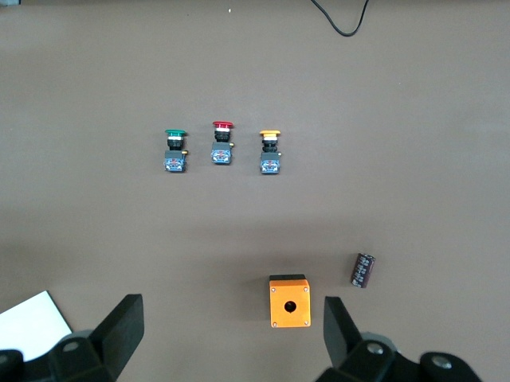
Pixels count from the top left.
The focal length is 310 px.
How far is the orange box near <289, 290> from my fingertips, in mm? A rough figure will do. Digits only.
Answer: 416
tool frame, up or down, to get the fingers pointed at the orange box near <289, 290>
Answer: down
